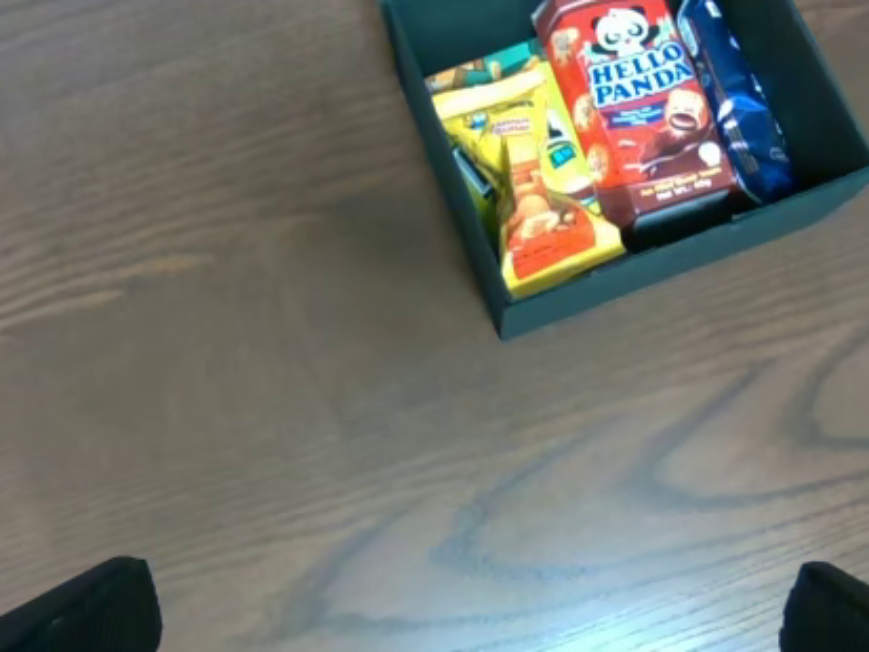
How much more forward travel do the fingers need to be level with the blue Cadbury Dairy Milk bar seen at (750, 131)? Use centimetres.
32.6
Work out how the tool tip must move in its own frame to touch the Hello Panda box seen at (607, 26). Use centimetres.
right by 8.0 / up by 7.0 / forward by 35.4
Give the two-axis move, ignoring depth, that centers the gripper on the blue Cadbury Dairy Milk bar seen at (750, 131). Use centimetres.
right by 15.9 / up by 1.7
